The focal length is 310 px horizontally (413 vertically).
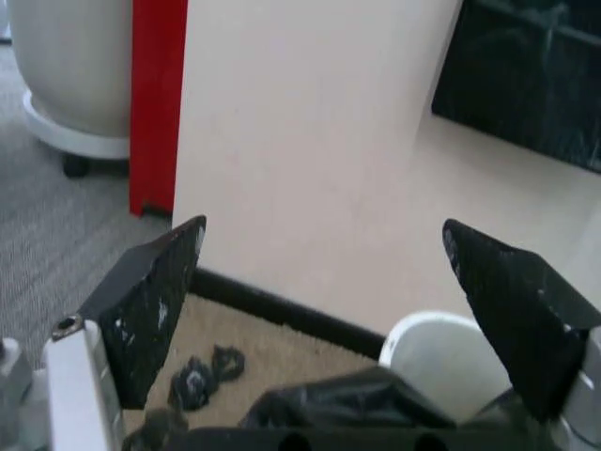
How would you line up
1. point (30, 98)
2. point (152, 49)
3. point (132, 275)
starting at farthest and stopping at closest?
point (30, 98), point (152, 49), point (132, 275)

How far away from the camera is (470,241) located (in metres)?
0.103

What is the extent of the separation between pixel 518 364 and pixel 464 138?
484 millimetres

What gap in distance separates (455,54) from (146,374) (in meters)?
0.486

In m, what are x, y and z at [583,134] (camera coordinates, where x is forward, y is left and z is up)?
(0.433, -0.405, 0.100)

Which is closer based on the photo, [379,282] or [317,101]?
[317,101]

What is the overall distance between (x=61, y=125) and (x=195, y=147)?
0.485 m

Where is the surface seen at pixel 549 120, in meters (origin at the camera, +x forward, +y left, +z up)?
(0.433, -0.357, 0.115)

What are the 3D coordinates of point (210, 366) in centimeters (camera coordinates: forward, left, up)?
(54.1, 15.8, -18.5)

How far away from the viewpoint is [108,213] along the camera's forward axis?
75.2cm

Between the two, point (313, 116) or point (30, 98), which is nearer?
point (313, 116)

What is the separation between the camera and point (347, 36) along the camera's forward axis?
0.464m

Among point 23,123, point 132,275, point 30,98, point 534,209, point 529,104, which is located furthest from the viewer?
point 23,123

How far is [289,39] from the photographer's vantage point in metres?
0.474

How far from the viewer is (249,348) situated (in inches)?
23.28

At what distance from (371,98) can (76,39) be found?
666 millimetres

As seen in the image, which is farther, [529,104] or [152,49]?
[152,49]

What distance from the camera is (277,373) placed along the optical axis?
22.51 inches

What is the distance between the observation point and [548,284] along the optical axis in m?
0.082

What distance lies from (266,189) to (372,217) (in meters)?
0.198

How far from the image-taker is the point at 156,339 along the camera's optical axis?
0.089 meters

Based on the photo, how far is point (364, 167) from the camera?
529mm

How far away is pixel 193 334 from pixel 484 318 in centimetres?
56.3
